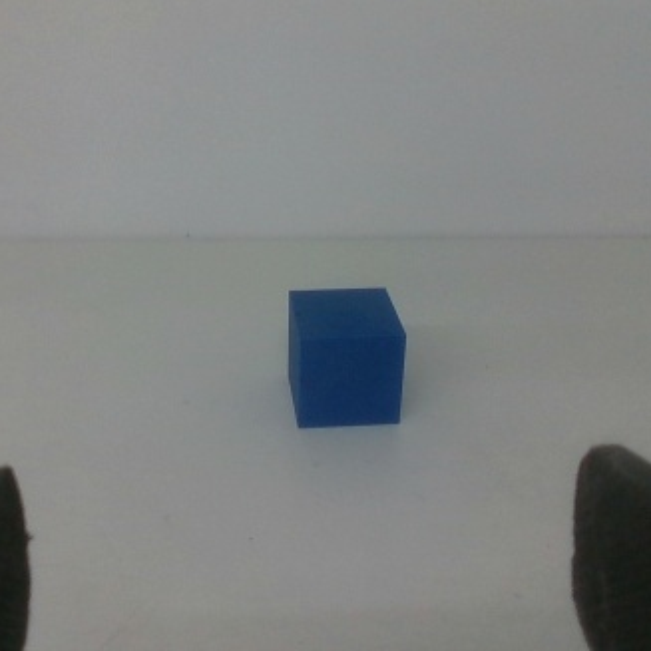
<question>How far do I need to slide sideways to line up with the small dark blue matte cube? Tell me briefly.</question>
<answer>Around 2.7 cm to the right.</answer>
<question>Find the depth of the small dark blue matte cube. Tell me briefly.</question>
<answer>That's 41.0 cm.</answer>
